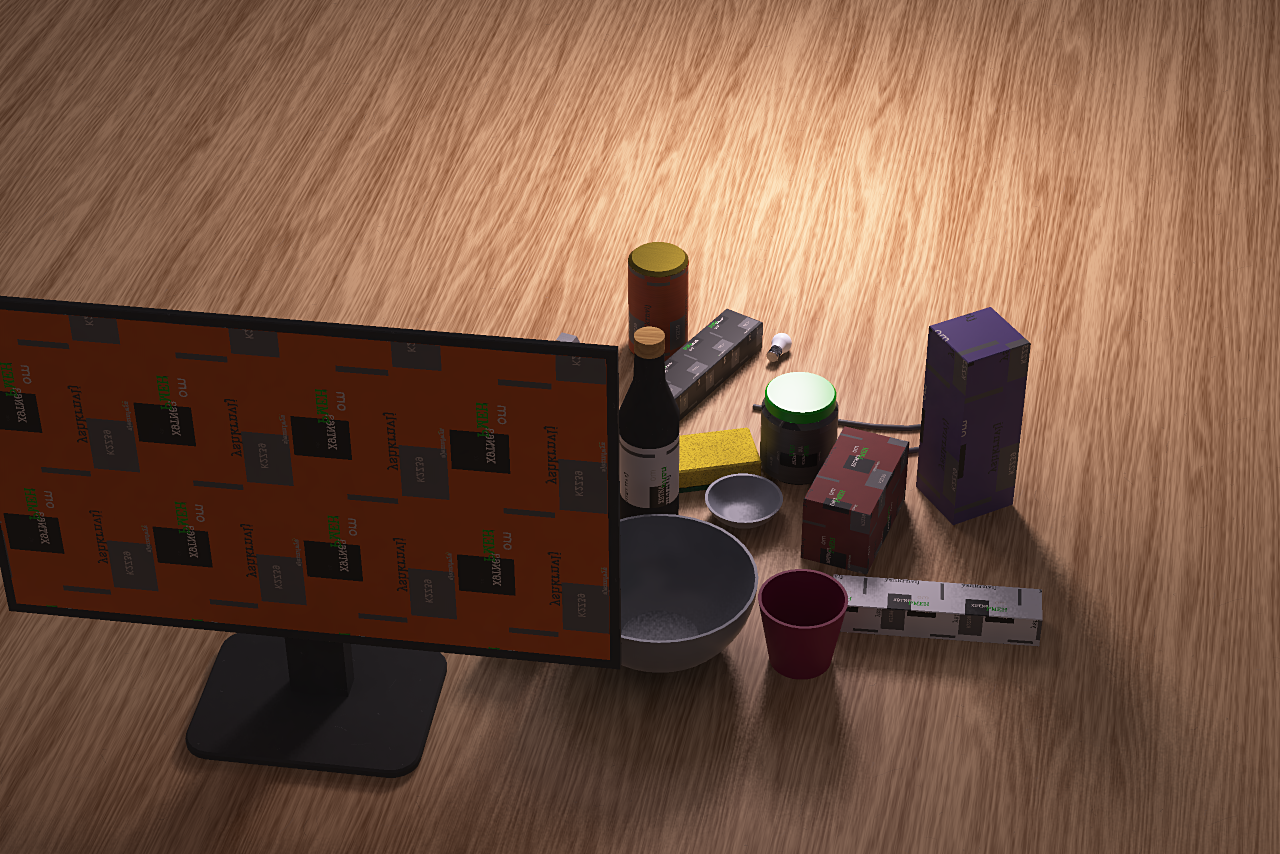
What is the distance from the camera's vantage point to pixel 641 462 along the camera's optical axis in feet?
8.285

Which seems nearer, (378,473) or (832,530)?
(378,473)

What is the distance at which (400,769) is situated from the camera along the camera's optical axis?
231.2 centimetres

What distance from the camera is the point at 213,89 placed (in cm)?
330.3

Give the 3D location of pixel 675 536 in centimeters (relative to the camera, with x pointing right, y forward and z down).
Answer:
(3.5, 249.6, 10.7)

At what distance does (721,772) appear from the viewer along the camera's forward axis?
7.617 ft

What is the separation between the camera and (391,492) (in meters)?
2.214

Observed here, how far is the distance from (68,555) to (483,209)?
91.0cm

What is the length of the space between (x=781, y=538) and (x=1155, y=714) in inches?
16.67

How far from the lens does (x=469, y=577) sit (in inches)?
89.02

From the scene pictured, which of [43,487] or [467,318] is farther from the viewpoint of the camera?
[467,318]

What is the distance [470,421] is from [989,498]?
675 mm

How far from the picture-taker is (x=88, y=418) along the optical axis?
7.257ft

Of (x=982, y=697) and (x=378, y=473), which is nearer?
(x=378, y=473)

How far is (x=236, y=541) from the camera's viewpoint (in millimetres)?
2275

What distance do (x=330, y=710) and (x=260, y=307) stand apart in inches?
26.99

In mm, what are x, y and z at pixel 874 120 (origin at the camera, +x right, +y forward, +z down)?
(297, 3237, -389)
